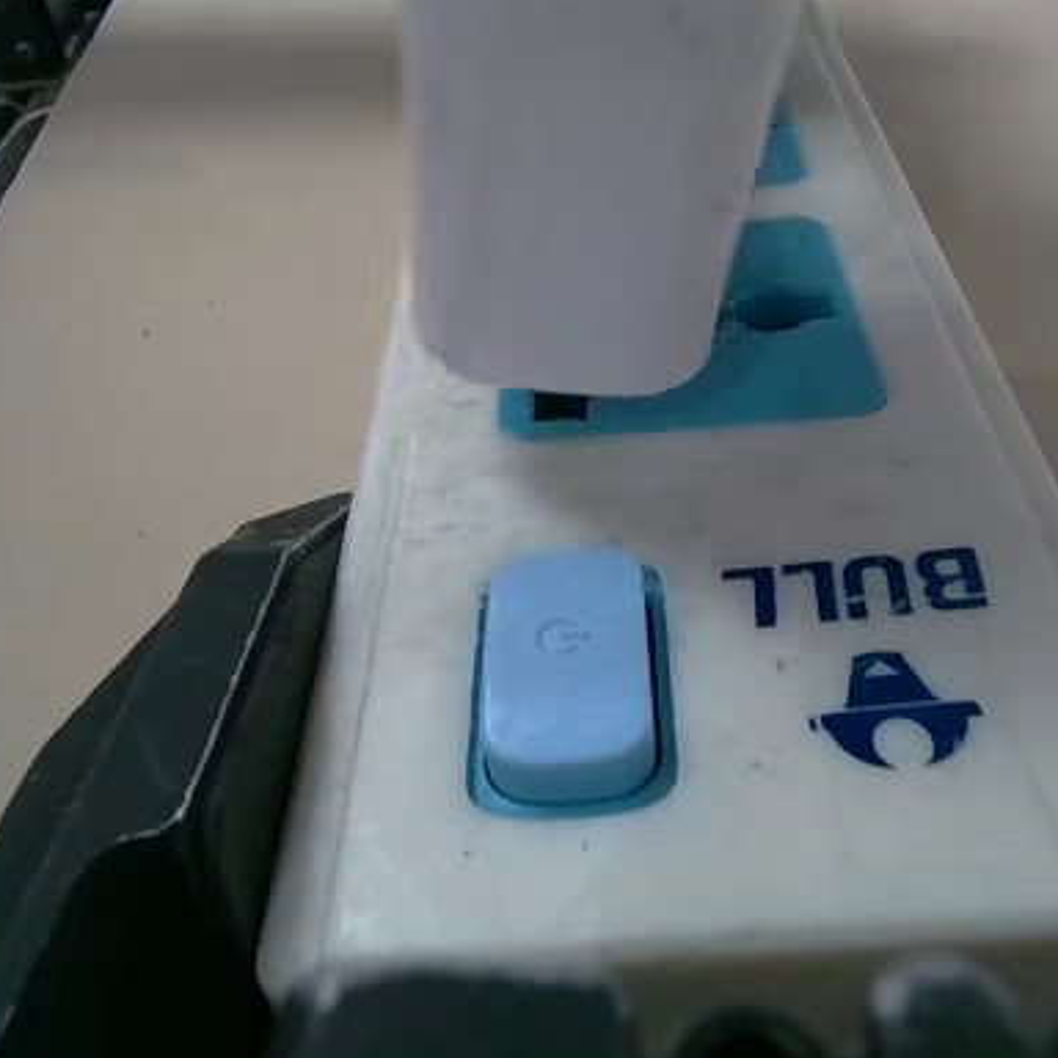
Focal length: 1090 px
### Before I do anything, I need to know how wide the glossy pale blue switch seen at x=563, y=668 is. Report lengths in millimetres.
11

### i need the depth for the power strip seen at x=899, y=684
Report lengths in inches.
2.7

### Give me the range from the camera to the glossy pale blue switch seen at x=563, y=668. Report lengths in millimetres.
68

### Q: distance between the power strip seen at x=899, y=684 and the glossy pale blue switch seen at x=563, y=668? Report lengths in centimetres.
2.1

